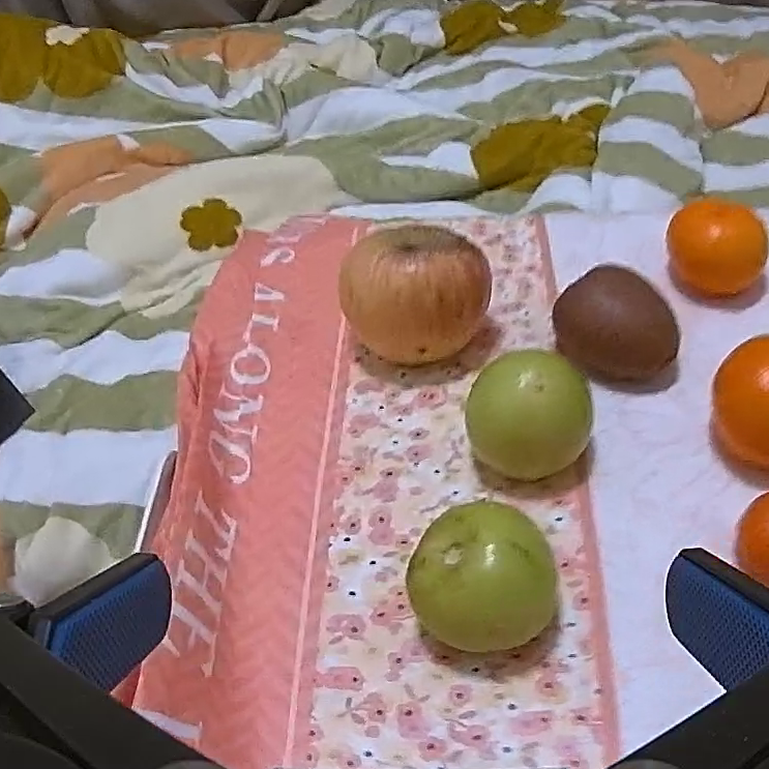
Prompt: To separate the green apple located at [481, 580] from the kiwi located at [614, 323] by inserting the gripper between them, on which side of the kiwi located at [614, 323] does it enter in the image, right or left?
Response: left

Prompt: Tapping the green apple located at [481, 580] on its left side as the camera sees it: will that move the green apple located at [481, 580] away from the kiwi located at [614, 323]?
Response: no

